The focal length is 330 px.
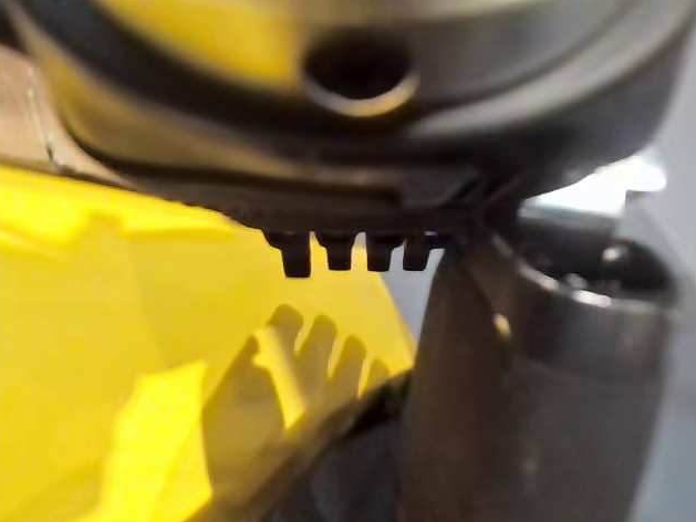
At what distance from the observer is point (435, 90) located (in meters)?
0.05

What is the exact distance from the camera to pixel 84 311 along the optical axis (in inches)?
4.98

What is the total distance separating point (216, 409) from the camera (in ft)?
0.41

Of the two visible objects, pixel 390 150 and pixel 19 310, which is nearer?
pixel 390 150

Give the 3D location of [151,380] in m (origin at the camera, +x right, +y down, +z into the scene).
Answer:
(-0.073, 0.045, 0.125)

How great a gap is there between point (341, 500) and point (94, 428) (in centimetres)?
8.2

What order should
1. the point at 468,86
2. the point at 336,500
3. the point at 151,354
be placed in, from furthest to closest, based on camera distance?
the point at 151,354 → the point at 336,500 → the point at 468,86

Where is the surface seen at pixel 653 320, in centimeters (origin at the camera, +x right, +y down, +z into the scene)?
(3.8, 0.7, 3.9)

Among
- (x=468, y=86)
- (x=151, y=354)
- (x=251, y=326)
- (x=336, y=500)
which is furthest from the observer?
(x=251, y=326)

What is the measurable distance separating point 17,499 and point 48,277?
0.237 feet

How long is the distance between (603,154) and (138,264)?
165 millimetres

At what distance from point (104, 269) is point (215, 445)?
0.274 ft

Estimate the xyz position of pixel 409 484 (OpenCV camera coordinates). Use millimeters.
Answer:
(15, 55, 78)

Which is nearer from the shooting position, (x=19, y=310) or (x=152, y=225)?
(x=19, y=310)

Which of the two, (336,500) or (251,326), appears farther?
(251,326)

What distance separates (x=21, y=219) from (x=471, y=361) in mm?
180

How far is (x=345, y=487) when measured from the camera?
4.16 inches

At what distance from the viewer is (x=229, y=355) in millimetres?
148

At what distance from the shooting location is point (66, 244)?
5.45 inches

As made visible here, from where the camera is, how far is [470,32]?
4.7 centimetres

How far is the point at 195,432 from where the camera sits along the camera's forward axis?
11.7 centimetres

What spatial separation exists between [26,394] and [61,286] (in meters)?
0.04

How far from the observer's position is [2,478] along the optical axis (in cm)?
9.1
